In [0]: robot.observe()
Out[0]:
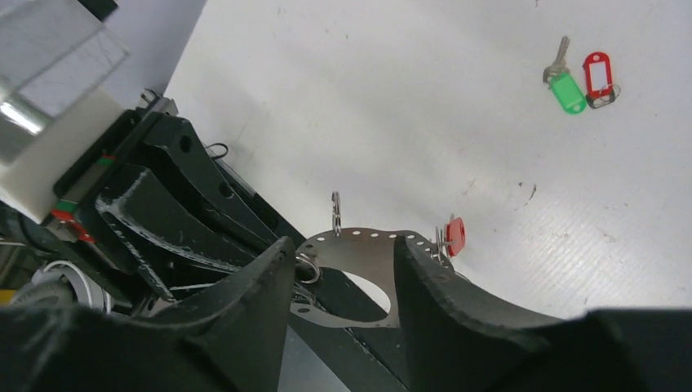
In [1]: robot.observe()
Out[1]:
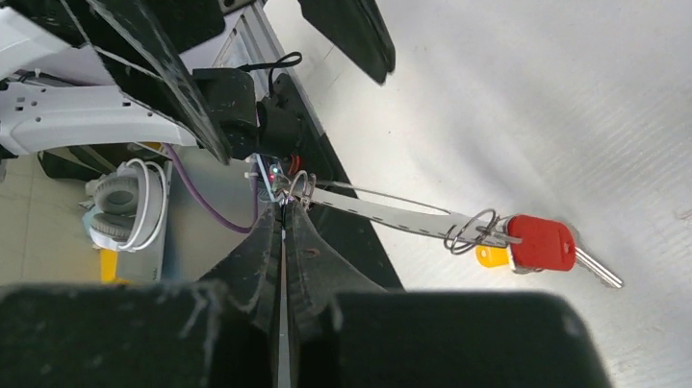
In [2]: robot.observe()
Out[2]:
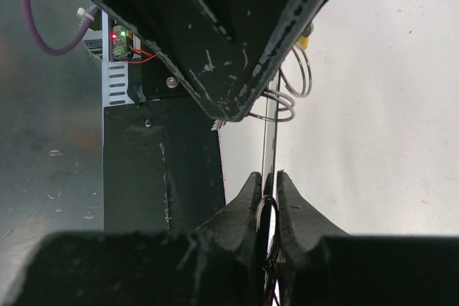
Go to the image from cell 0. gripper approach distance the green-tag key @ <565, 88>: 25.2 cm.
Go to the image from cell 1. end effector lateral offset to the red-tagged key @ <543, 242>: 16.6 cm to the right.
